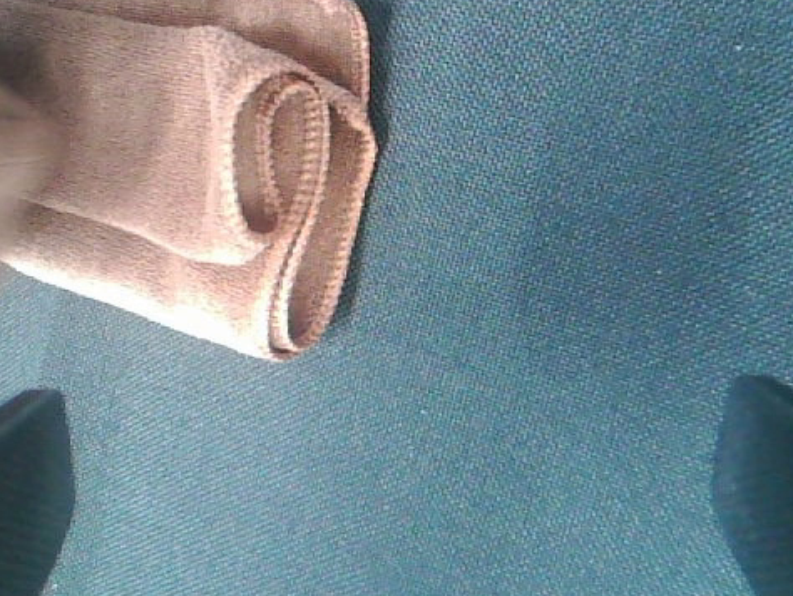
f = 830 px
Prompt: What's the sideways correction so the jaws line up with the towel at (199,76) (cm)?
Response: 4.5 cm to the left

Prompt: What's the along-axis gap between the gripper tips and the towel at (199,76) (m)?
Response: approximately 0.111 m

